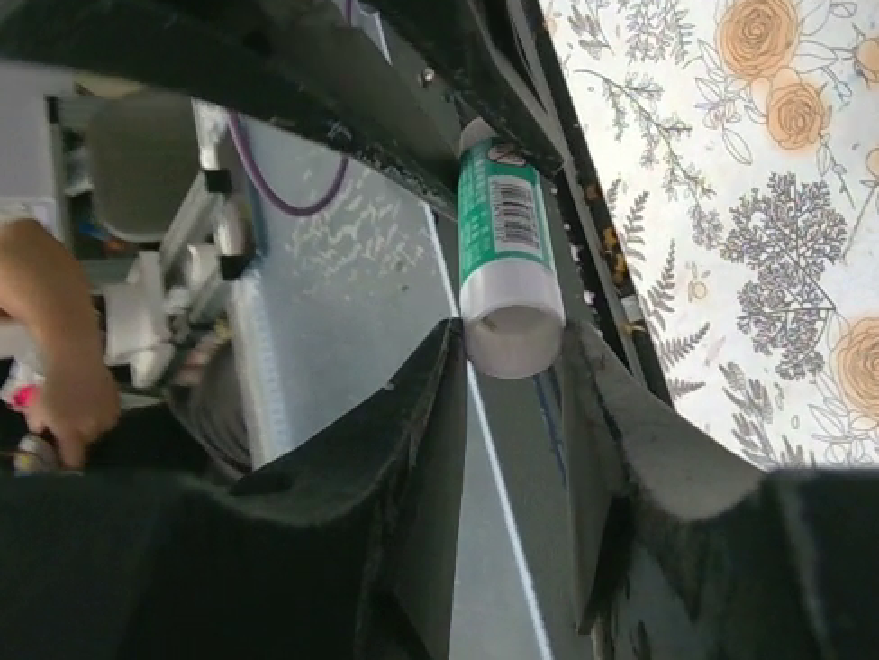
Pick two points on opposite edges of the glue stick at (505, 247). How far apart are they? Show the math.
Physical size ≈ 1.8 cm
Edge pixels: (460, 255), (548, 240)
Size in the image = sqrt((548 - 460)^2 + (255 - 240)^2) = 89 px
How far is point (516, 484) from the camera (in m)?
0.475
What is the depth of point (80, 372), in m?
0.967
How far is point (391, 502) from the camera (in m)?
0.069
